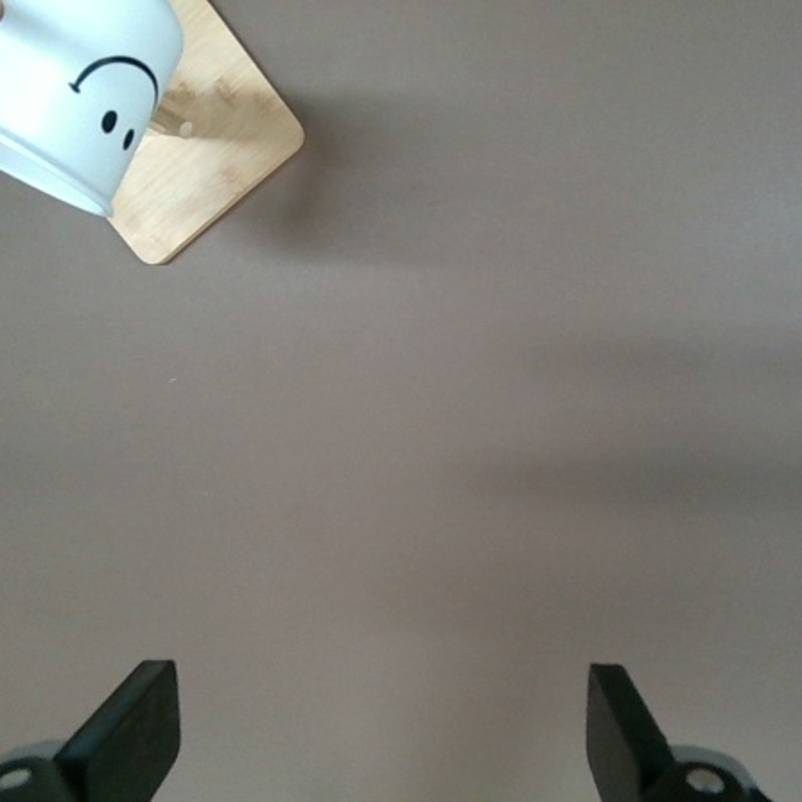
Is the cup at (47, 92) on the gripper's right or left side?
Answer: left
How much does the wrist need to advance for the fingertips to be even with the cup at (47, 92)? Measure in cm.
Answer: Close to 10.3 cm.
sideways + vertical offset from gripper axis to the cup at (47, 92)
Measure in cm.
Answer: Shift 12.9 cm left and 18.0 cm up.
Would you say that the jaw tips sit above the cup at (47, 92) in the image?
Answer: No.
